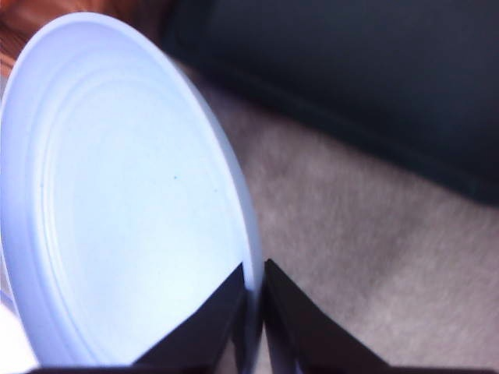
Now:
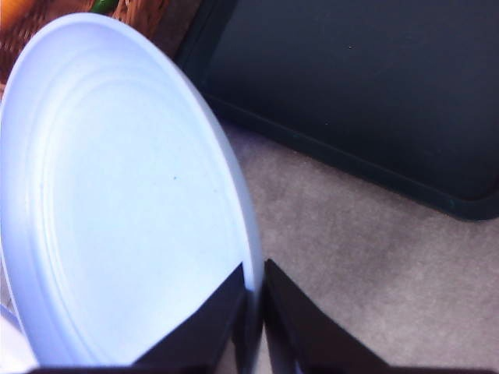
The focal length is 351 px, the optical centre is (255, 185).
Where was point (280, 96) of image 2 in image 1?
[285, 60]
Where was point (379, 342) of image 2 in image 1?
[383, 334]
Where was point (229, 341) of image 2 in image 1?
on the gripper
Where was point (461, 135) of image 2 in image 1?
[488, 110]
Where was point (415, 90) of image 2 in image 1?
[439, 57]
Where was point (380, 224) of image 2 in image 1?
[390, 207]
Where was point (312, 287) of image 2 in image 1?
[312, 273]
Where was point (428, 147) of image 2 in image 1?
[450, 123]
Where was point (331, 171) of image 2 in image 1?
[339, 147]
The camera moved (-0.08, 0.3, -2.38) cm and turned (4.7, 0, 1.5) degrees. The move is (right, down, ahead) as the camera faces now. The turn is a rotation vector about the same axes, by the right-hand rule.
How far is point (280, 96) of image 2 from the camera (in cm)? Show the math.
Same point in image 1: (285, 60)
Lens distortion: small
With the camera's turn undone = (285, 60) rotated by (-4.7, 0, -1.5) degrees = (281, 91)
Disparity in y = 91 − 96 = -5 px, too small to triangulate
Estimated depth ≈ 26.9 cm
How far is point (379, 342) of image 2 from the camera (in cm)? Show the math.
Same point in image 1: (383, 334)
Lens distortion: small
With the camera's turn undone = (383, 334) rotated by (-4.7, 0, -1.5) degrees = (392, 366)
Disparity in y = 366 − 342 = 24 px
Pixels from centre = 366 − 185 = 181 px
Depth = (focal length × move down − pixels from centre × move ahead) ÷ disparity = (351 × 0.3 − 181 × (-2.38)) ÷ 24 = (105.3 − (-430.78)) ÷ 24 = 536.08 ÷ 24 = 22.3 cm
